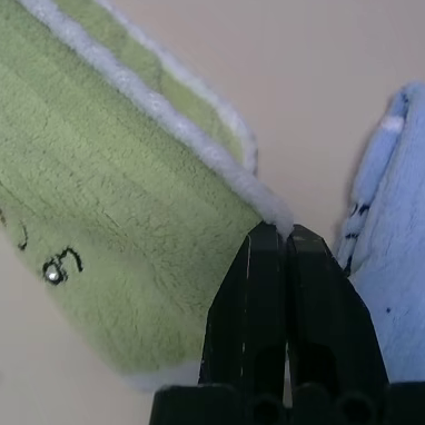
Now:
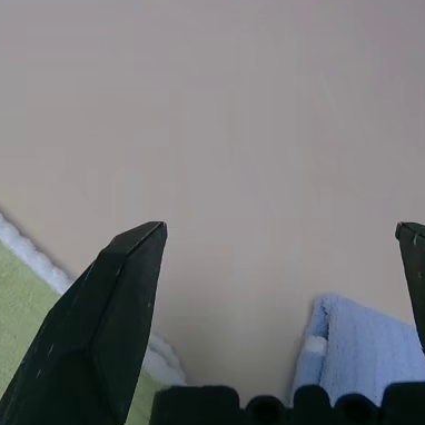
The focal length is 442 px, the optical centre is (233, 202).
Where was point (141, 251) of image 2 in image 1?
on the gripper
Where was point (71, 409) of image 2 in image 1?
on the gripper
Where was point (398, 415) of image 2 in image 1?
on the gripper
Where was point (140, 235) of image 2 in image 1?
on the gripper
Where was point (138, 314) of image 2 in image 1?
on the gripper
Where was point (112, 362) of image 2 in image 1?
on the gripper
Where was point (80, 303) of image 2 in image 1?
on the gripper
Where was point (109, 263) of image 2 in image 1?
on the gripper
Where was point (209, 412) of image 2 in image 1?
on the gripper
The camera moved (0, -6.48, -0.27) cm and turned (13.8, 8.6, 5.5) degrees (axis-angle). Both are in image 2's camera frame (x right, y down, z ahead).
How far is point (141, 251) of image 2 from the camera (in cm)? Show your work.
In image 1: it moves with the camera, so can't triangulate
Estimated depth ≈ 10.4 cm
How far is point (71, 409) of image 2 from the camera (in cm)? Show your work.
In image 1: it moves with the camera, so can't triangulate
Estimated depth ≈ 7.5 cm
